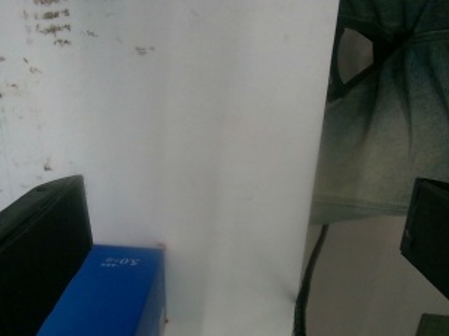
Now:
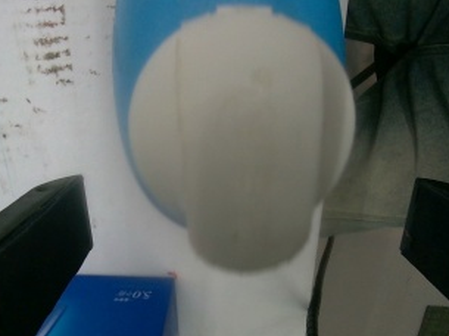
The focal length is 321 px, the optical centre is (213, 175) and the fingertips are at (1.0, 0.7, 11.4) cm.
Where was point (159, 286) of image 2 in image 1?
[148, 255]
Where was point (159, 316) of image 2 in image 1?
[144, 288]
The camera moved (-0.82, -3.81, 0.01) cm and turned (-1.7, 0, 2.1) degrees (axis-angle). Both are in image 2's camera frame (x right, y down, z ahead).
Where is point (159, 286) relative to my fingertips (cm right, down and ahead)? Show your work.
Match in image 1: (148, 255)
Lens distortion: small
Without the rotation = (148, 255) rotated by (1.7, 0, -2.1) degrees = (151, 247)
Parallax in y = 247 - 286 = -39 px
Pixels from centre = 247 - 175 = 72 px
Depth = (focal length * move down - pixels from centre * move ahead) / parallax = (321 * (-3.81) - 72 * 0.01) / (-39) = (-1223.01 - 0.72) / (-39) = -1223.73 / (-39) = 31.4 cm
Right of the camera = (x - centre x) * depth / focal length = (159 - 213) * 31.4 / 321 = -5.3 cm
Down from the camera = (y - centre y) * depth / focal length = (286 - 175) * 31.4 / 321 = 10.9 cm
From the fingertips = (right, down, depth) - fingertips = (-5.3, 10.9, 31.4) - (1.0, 0.7, 11.4) = (-6.3, 10.2, 20.0) cm
Would closing now pinch that exact spot? no
